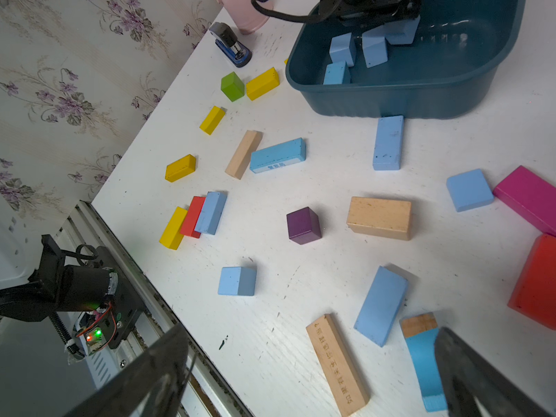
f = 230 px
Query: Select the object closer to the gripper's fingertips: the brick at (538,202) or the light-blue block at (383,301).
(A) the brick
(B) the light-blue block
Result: (B)
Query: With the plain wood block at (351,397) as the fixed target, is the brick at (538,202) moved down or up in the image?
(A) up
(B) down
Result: (B)
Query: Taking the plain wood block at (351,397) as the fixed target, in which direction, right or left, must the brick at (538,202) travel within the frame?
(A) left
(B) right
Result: (A)
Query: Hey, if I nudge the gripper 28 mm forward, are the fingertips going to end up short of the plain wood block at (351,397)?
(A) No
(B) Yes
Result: (B)
